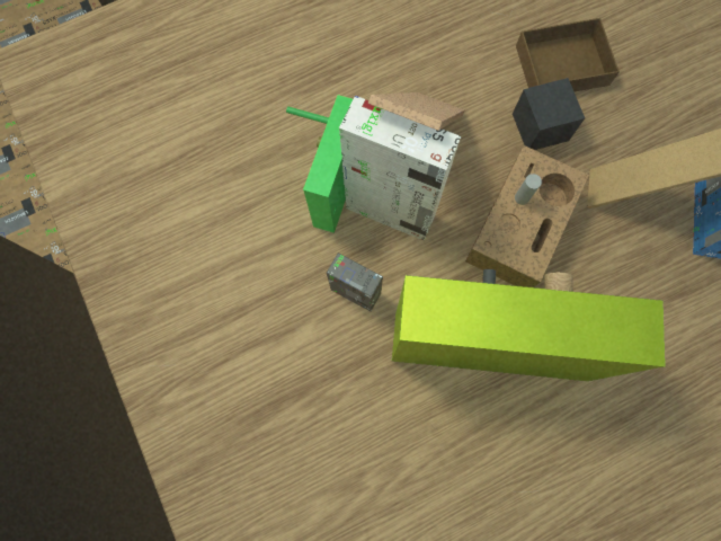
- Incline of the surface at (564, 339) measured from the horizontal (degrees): 0
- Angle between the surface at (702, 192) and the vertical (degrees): 0
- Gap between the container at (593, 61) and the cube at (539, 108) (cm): 1
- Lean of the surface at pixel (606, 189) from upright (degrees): 34
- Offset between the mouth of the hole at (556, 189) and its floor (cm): 3
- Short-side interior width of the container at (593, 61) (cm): 7
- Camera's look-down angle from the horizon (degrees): 75
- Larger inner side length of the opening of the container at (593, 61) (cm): 9
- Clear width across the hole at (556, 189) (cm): 4
